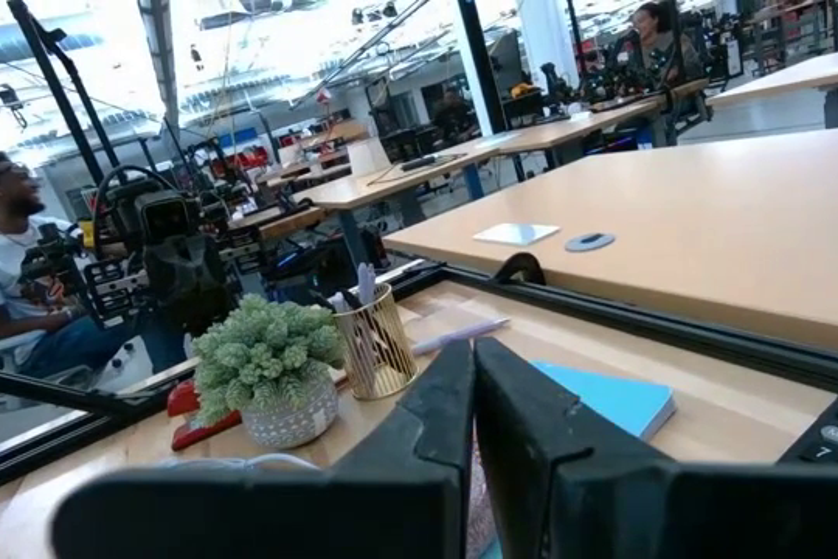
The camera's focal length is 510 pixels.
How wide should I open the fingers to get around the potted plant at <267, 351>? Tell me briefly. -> I'd estimate 11.9 cm.
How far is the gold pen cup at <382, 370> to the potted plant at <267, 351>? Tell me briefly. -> I'd say 13.2 cm.
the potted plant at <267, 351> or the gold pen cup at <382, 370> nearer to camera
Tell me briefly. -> The potted plant is closest.
